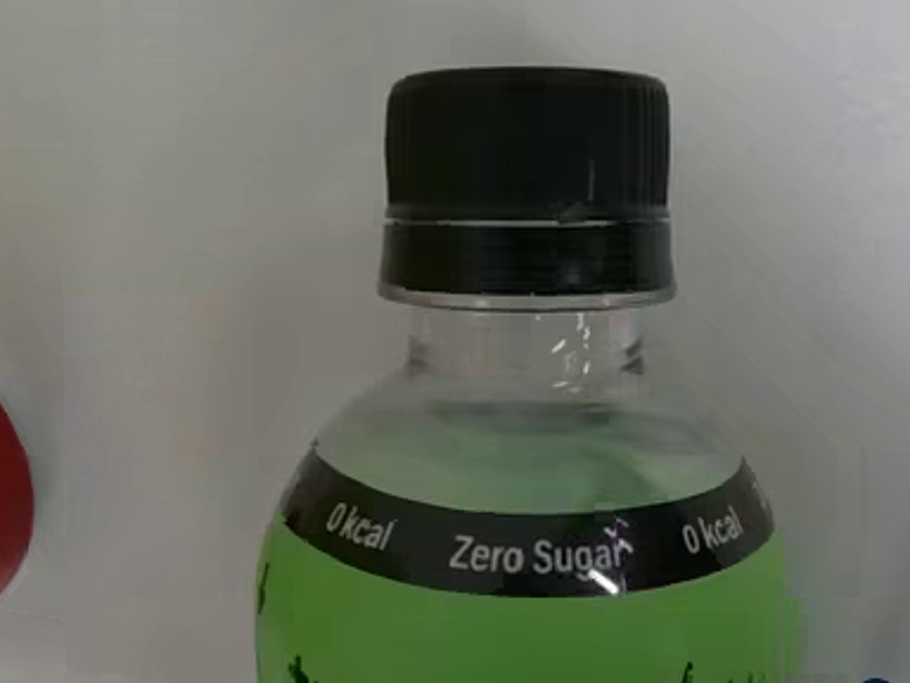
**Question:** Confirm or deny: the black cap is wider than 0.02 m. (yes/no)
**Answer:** yes

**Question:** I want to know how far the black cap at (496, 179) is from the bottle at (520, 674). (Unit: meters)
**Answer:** 0.048 m

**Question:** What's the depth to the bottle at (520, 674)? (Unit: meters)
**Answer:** 0.085 m

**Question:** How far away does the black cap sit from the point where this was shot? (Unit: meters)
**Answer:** 0.092 m

